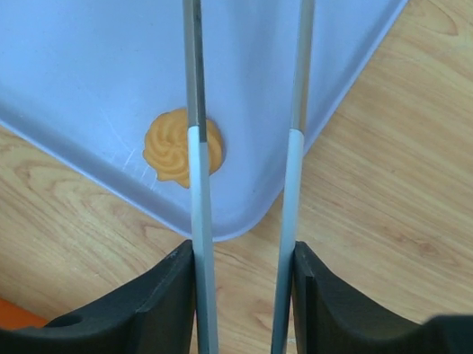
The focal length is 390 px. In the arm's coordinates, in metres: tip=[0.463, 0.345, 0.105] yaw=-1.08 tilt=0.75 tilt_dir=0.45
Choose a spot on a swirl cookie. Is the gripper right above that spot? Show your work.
Swirl cookie: at (165, 153)
Spot straight below the gripper: (245, 219)
Gap right in the image ~ -0.043 m
Gap up in the image ~ 0.037 m
Image right, in the arm's axes = (cos(yaw), sin(yaw)) = (cos(-1.08), sin(-1.08)) = (0.471, -0.882)
Image up, in the arm's axes = (-sin(yaw), cos(yaw)) = (0.882, 0.471)
Move = gap right * image right + gap up * image up = -0.043 * (0.471, -0.882) + 0.037 * (0.882, 0.471) = (0.012, 0.055) m
Target = tip + move = (0.463, 0.345) + (0.012, 0.055) = (0.475, 0.400) m
Distance to move = sqrt(0.012**2 + 0.055**2) = 0.056 m
Lined up (within 0.02 m)? 0.056 >= 0.02, so no
